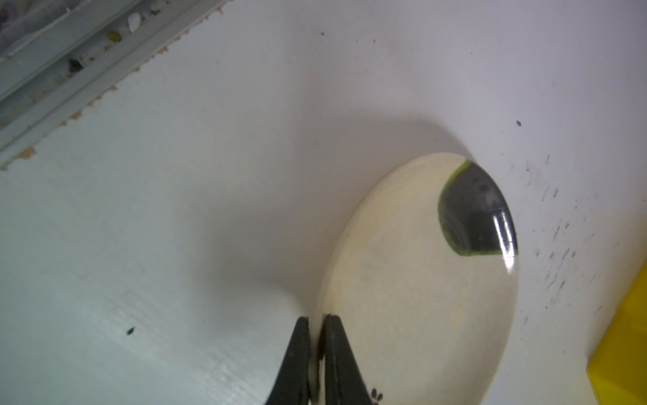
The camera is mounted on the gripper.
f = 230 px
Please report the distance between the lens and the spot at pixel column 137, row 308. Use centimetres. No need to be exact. 9 cm
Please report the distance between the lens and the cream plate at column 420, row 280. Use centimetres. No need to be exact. 13 cm
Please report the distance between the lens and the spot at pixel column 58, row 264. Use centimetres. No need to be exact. 8 cm
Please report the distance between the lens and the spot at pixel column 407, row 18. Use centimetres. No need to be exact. 12 cm
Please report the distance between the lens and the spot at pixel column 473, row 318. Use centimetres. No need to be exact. 15 cm
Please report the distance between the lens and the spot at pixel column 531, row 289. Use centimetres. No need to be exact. 18 cm
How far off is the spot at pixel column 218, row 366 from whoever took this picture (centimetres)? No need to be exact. 10 cm
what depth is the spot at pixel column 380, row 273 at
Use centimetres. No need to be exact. 12 cm
